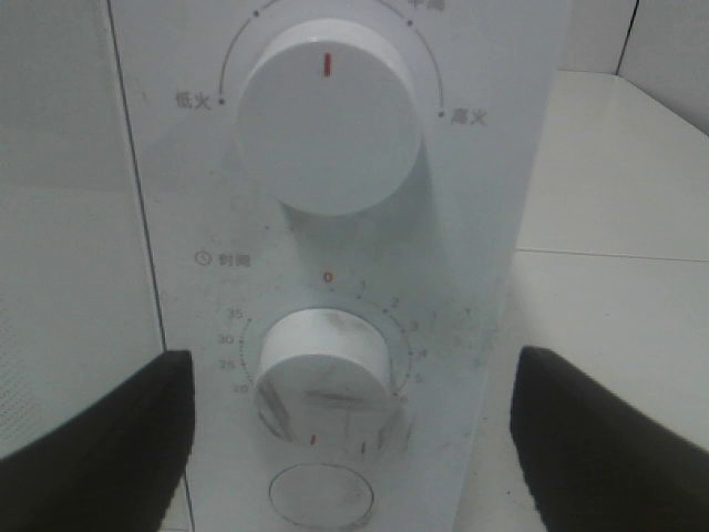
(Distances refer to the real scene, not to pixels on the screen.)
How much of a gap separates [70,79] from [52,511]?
0.311 feet

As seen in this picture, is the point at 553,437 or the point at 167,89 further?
the point at 167,89

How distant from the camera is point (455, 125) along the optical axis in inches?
4.91

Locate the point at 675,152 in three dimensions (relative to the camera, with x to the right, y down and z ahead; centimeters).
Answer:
(37.0, -10.6, 64.3)

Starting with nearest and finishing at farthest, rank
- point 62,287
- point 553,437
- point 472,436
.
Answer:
point 553,437 < point 62,287 < point 472,436

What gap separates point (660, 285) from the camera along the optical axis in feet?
1.324

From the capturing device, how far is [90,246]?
145mm

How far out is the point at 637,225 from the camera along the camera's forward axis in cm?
48.1

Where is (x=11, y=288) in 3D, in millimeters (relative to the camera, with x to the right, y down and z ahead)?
(-94, 12, 154)

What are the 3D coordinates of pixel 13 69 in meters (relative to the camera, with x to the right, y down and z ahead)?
(-0.076, -0.039, 0.124)

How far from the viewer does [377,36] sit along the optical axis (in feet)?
0.374

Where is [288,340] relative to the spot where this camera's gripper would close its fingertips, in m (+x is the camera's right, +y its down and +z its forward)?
(-0.017, -0.006, 0.022)

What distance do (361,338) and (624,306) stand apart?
0.296 meters

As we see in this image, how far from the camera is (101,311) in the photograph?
0.156 meters

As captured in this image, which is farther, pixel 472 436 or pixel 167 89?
pixel 472 436

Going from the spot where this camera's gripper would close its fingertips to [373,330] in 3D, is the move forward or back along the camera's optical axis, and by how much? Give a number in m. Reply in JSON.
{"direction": "forward", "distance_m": 0.030}

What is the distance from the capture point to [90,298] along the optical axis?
0.504 feet

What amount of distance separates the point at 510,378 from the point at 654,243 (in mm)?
227

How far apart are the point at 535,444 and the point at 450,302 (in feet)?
0.153

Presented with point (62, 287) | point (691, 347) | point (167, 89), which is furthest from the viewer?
point (691, 347)

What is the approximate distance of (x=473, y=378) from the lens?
16.1 cm

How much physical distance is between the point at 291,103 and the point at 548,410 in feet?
0.247

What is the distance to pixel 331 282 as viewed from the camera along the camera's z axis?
146 mm

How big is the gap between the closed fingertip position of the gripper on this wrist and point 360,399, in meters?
0.025

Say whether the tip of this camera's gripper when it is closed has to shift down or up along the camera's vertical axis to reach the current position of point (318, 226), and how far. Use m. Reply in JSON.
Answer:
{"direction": "up", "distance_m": 0.036}

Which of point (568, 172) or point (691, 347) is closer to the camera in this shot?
point (691, 347)

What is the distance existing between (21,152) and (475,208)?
0.110 meters
